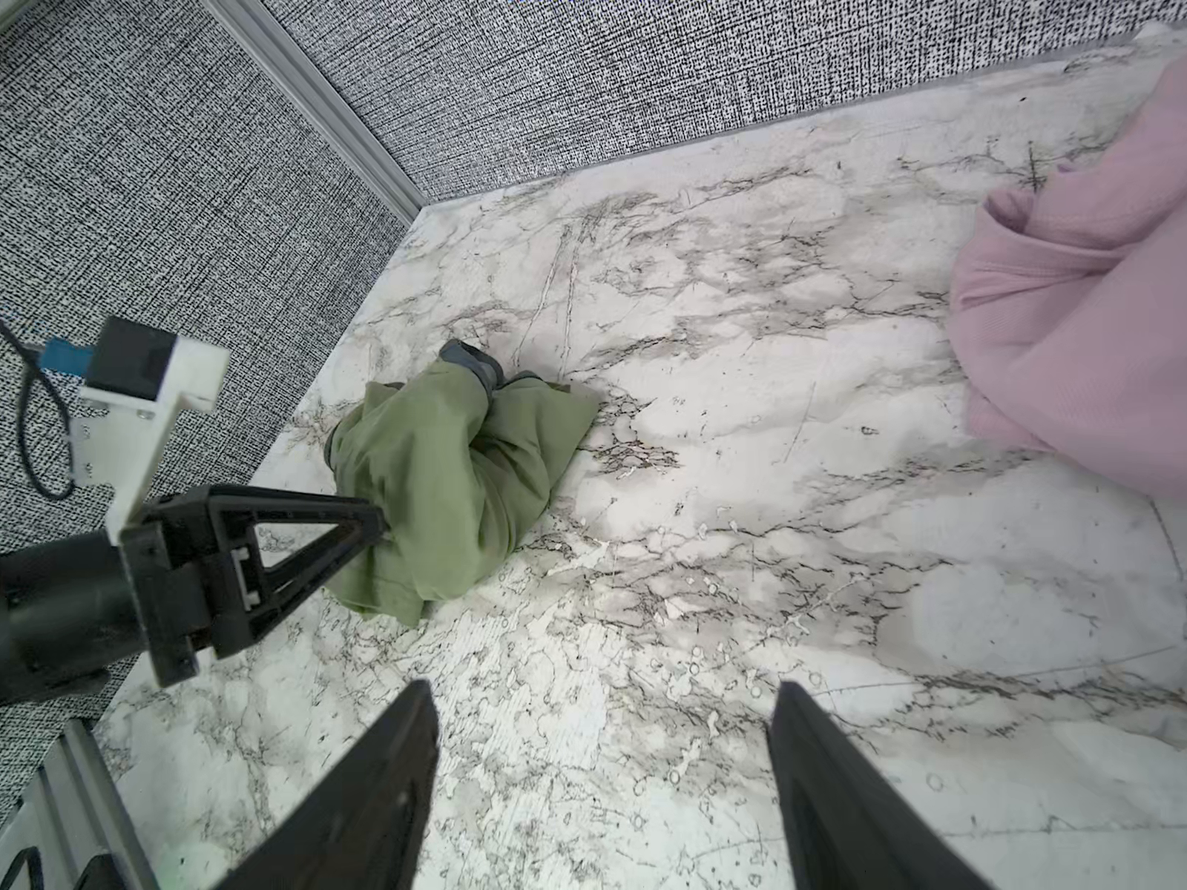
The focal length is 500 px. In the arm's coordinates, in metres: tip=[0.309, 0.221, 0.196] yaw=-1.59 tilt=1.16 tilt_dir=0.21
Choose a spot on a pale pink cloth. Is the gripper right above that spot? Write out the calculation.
Pale pink cloth: at (1143, 325)
Going straight down, the gripper lands at: (793, 773)
Offset right in the image ≈ 0.167 m
Offset up in the image ≈ 0.118 m
Image right, in the arm's axes = (cos(yaw), sin(yaw)) = (cos(-1.59), sin(-1.59)) = (-0.019, -1.000)
Image up, in the arm's axes = (-sin(yaw), cos(yaw)) = (1.000, -0.019)
Move = offset right × image right + offset up × image up = 0.167 × (-0.019, -1.000) + 0.118 × (1.000, -0.019) = (0.115, -0.169) m
Goal = tip + move = (0.309, 0.221) + (0.115, -0.169) = (0.424, 0.052) m
Distance to move = √(0.115² + (-0.169)²) = 0.204 m
Lined up (within 0.02 m)? 0.204 ≥ 0.02, so no
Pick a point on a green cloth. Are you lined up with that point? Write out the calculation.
Green cloth: at (456, 458)
Going straight down, the gripper lands at: (793, 773)
Offset right in the image ≈ -0.145 m
Offset up in the image ≈ 0.151 m
Image right, in the arm's axes = (cos(yaw), sin(yaw)) = (cos(-1.59), sin(-1.59)) = (-0.019, -1.000)
Image up, in the arm's axes = (-sin(yaw), cos(yaw)) = (1.000, -0.019)
Move = offset right × image right + offset up × image up = -0.145 × (-0.019, -1.000) + 0.151 × (1.000, -0.019) = (0.154, 0.142) m
Goal = tip + move = (0.309, 0.221) + (0.154, 0.142) = (0.463, 0.363) m
Distance to move = √(0.154² + 0.142²) = 0.209 m
Lined up (within 0.02 m)? 0.209 ≥ 0.02, so no
